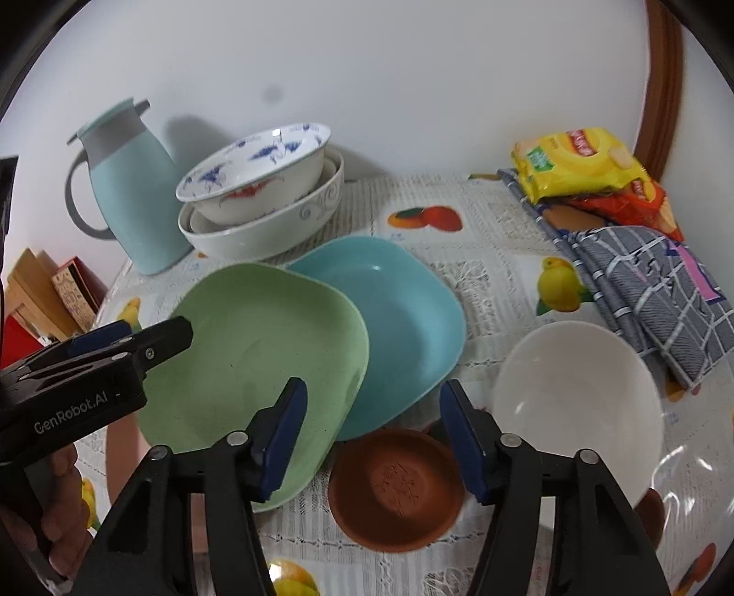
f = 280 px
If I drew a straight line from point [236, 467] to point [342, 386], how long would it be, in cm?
Around 8.1 centimetres.
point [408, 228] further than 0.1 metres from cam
Yes.
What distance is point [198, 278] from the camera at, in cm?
It's about 28.1 centimetres away.
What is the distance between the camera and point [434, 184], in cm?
Estimated at 35.0 centimetres.
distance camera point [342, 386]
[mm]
It's 140 millimetres away.
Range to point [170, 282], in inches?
11.2 inches, roughly.
